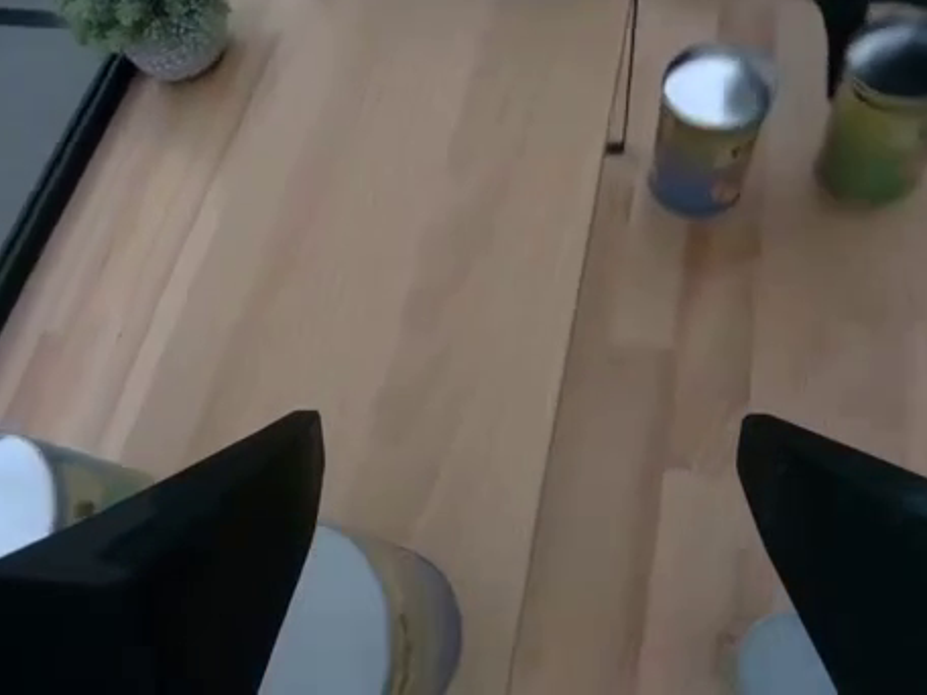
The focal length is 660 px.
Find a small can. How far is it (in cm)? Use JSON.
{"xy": [716, 86], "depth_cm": 40.1}
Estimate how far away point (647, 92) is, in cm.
52.2
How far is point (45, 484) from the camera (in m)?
0.20
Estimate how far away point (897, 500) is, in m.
0.07
